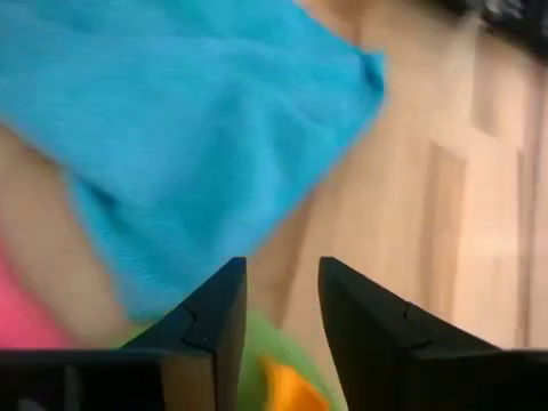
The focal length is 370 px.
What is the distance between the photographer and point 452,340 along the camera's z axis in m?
0.062

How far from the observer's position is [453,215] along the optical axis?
22.1cm

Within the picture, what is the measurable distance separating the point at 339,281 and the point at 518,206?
208 millimetres

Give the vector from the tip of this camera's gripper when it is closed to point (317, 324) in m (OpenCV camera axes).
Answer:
(0.016, 0.036, 0.063)

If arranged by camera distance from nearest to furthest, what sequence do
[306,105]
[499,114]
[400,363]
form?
[400,363]
[306,105]
[499,114]

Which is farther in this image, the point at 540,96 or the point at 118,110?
the point at 540,96

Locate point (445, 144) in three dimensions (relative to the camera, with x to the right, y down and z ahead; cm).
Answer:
(10.7, -3.8, 23.8)

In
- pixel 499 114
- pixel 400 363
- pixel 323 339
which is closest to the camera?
pixel 400 363

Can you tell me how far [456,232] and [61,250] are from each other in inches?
8.06

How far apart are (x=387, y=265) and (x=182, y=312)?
148 millimetres

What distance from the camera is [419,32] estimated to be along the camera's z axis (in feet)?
0.864

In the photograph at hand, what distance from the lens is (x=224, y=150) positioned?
0.564 ft

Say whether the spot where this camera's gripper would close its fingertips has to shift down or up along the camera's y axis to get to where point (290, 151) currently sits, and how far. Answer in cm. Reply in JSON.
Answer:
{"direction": "up", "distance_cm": 4.6}

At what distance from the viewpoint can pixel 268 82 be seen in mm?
192

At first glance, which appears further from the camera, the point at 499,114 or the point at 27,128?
the point at 499,114

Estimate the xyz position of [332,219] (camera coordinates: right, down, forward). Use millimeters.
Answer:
(30, 7, 193)

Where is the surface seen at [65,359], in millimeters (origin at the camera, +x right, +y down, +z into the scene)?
(-19, 14, 33)

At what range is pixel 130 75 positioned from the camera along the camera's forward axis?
0.561 ft

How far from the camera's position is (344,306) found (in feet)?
0.280

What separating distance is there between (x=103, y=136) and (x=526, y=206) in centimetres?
25.3

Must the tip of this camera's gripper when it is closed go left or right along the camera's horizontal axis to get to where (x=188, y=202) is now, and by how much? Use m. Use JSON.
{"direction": "left", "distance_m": 0.042}

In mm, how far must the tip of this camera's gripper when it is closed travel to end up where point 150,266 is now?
69

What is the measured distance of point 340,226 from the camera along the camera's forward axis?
0.635 ft

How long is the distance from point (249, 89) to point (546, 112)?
234 millimetres

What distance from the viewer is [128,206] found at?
0.500 ft

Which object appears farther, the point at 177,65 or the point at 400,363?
the point at 177,65

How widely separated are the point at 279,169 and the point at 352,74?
79 millimetres
